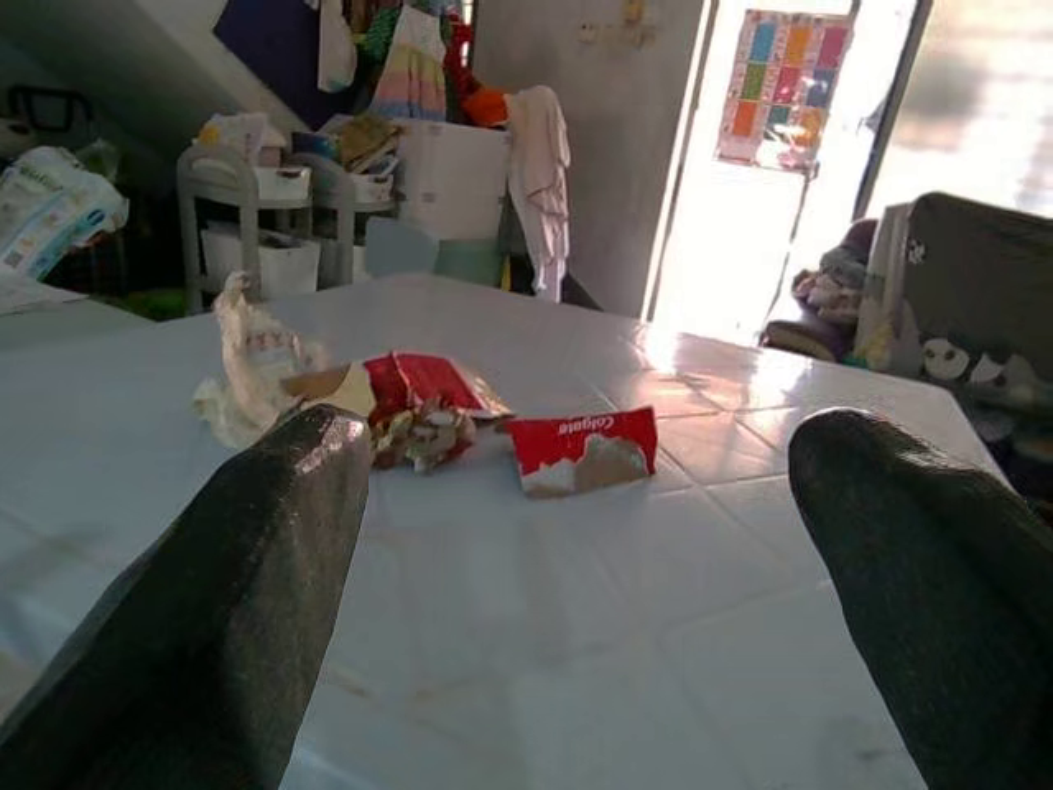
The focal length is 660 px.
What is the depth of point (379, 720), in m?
0.249
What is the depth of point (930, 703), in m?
0.072
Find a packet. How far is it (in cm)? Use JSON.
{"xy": [568, 456], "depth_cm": 43.6}
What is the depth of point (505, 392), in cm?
60.7
